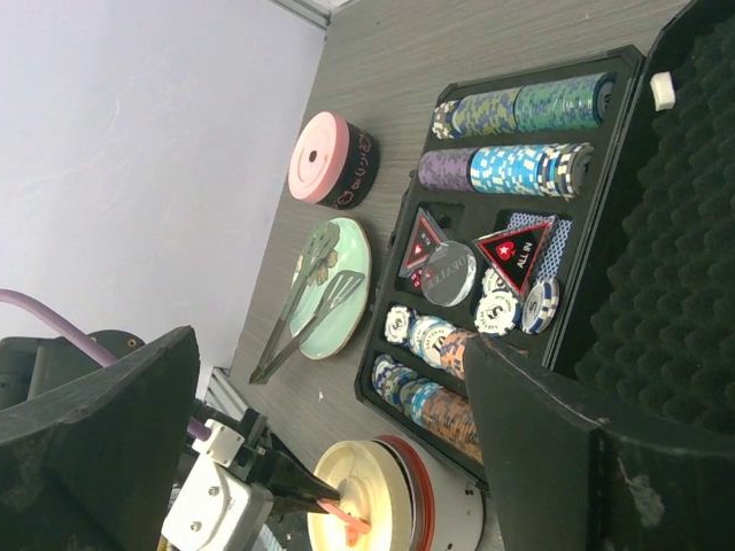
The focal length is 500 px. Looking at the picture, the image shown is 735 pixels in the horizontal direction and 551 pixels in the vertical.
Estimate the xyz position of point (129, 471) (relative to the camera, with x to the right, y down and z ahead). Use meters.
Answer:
(-0.048, 0.039, 0.096)

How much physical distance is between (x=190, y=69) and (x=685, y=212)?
0.832m

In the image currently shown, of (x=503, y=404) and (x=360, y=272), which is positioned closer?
(x=503, y=404)

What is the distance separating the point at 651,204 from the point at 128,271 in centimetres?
82.8

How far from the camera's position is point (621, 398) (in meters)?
0.273

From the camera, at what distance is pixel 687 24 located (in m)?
0.307

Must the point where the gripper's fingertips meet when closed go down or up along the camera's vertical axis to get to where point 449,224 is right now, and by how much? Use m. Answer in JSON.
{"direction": "up", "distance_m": 0.068}

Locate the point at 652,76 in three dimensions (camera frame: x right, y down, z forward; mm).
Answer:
(180, -126, 325)

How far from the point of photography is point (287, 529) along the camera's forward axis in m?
0.645

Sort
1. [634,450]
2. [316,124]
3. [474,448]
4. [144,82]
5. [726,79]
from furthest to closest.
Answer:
[144,82] → [316,124] → [474,448] → [726,79] → [634,450]

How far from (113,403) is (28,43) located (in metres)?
0.884

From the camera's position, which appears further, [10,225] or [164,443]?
[10,225]

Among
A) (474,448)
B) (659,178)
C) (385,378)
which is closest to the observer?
(659,178)

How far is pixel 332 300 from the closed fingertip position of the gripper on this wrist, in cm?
49.1

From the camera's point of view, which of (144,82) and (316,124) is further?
(144,82)

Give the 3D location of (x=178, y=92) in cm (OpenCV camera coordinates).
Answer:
(-33.5, -32.4, 86.0)

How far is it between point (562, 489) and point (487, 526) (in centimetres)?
37.9

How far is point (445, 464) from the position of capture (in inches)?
16.28

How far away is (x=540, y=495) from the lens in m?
0.095

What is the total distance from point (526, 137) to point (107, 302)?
0.769 meters

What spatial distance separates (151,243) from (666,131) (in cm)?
81.4

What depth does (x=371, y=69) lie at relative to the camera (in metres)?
0.743

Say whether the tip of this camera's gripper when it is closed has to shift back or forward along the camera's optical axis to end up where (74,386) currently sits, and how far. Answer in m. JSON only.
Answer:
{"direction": "back", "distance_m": 0.056}

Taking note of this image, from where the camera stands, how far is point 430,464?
411 millimetres

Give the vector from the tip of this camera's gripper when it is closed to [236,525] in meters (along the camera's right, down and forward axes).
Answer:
(-0.058, 0.112, 0.106)

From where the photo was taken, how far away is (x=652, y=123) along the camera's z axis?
1.067 feet

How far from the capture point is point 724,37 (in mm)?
287
